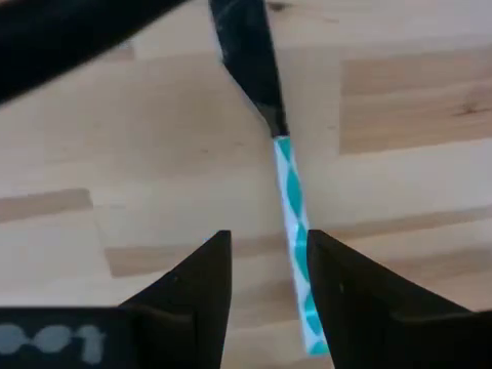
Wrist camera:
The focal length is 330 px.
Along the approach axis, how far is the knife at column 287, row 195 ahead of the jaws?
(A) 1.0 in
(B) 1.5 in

(B)

